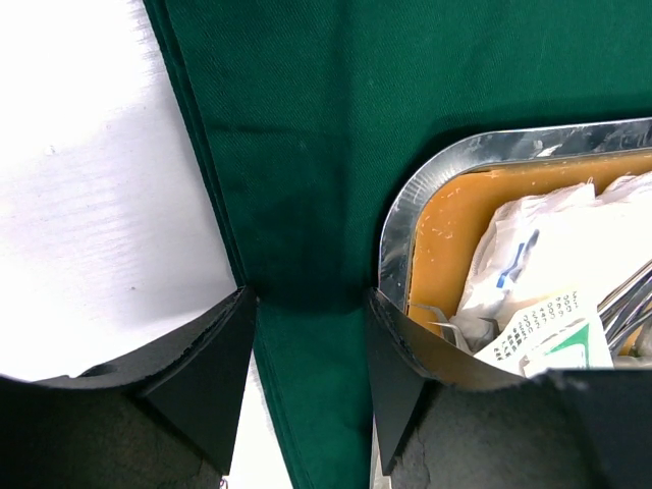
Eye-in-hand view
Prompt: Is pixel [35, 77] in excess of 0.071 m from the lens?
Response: Yep

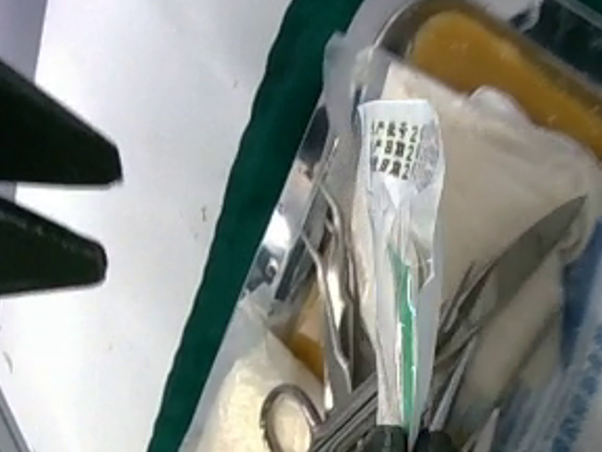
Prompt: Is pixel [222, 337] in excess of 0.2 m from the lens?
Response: Yep

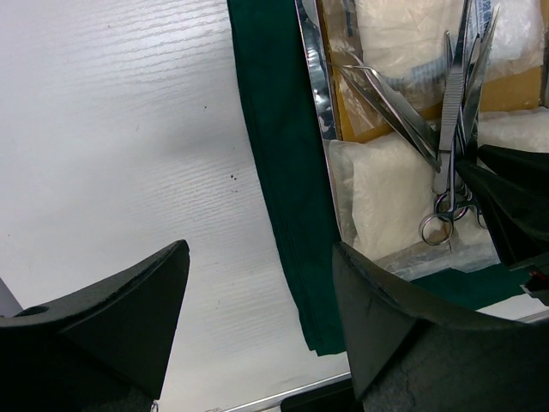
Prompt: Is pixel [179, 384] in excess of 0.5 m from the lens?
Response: Nope

